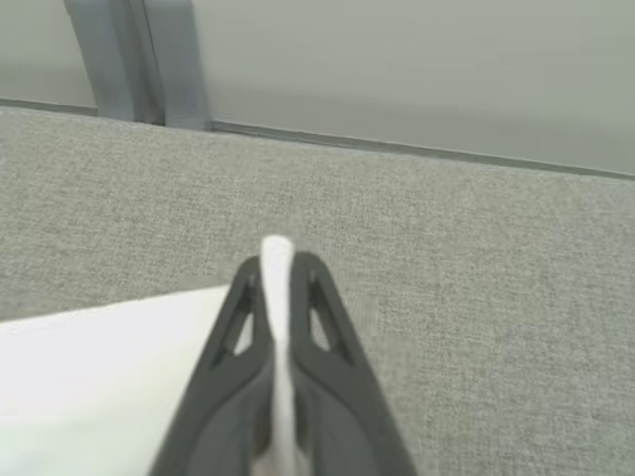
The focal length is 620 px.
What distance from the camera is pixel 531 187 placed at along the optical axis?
253 millimetres

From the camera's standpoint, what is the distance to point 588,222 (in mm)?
244

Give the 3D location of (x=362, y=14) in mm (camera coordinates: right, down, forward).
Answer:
(35, -177, 492)

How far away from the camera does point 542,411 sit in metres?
0.19

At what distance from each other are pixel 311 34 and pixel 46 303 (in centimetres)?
38.0

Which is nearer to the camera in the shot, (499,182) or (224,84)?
(499,182)

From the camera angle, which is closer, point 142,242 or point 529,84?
point 142,242

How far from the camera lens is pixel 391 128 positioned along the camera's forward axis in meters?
0.60

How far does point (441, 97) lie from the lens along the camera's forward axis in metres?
0.56

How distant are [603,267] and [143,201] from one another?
0.17 meters

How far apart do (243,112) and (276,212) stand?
38.9 centimetres

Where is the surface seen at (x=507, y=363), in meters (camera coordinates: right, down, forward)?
(0.059, 0.040, 0.202)

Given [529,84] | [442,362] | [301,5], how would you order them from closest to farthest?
1. [442,362]
2. [301,5]
3. [529,84]

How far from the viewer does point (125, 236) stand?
0.22 metres

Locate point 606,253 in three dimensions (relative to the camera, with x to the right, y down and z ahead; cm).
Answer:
(10.4, 0.6, 23.4)

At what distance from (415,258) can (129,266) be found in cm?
10.0

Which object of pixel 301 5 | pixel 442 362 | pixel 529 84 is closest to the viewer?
pixel 442 362

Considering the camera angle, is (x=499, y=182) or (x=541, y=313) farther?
(x=499, y=182)

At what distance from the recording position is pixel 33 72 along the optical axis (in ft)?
1.89

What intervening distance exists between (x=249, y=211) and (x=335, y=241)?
0.03 metres

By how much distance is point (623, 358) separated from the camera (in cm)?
20.7

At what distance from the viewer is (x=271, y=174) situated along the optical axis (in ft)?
0.81
